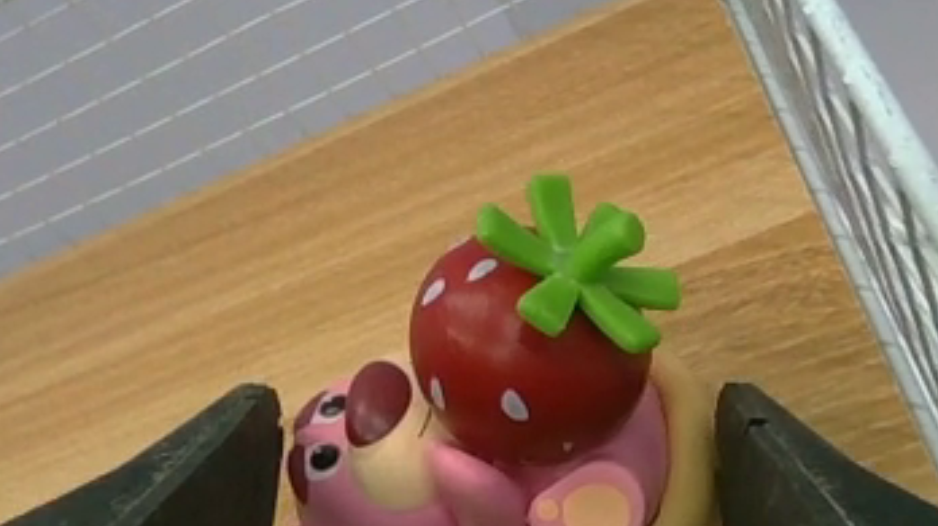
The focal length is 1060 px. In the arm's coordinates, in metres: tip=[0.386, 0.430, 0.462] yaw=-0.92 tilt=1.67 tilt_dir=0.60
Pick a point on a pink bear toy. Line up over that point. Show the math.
Pink bear toy: pixel (402, 511)
Going straight down, the gripper lands at: (494, 412)
Gap right in the image ~ -0.008 m
Gap up in the image ~ -0.019 m
Image right, in the arm's axes = (cos(yaw), sin(yaw)) = (cos(-0.92), sin(-0.92)) = (0.606, -0.796)
Image up, in the arm's axes = (-sin(yaw), cos(yaw)) = (0.796, 0.606)
Move = gap right * image right + gap up * image up = -0.008 * (0.606, -0.796) + (-0.019) * (0.796, 0.606) = (-0.020, -0.005) m
Target = tip + move = (0.386, 0.430) + (-0.020, -0.005) = (0.366, 0.425) m
Length of the move = sqrt((-0.020)**2 + (-0.005)**2) = 0.021 m
Lined up to begin with (within 0.02 m)? 0.021 >= 0.02, so no
